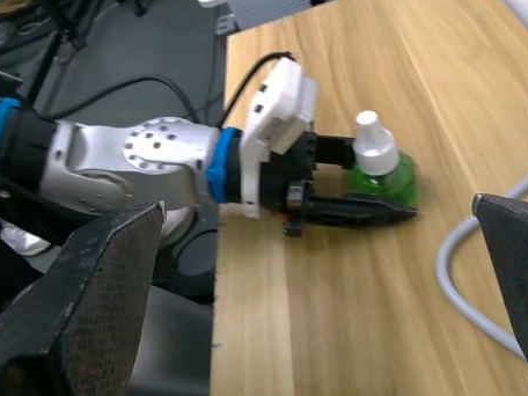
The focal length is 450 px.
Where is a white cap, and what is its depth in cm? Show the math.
Location: (376, 151)
Opposite edges: (368, 110), (381, 174)
Size in the image = √((381 − 368)² + (174 − 110)²) = 65 px
Physical size ≈ 4.4 cm
Depth = focal length × physical size / size in the image = 450 × 4.4 / 65 = 30.5 cm
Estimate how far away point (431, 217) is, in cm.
31.6
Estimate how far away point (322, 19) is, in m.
0.54
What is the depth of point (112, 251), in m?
0.07
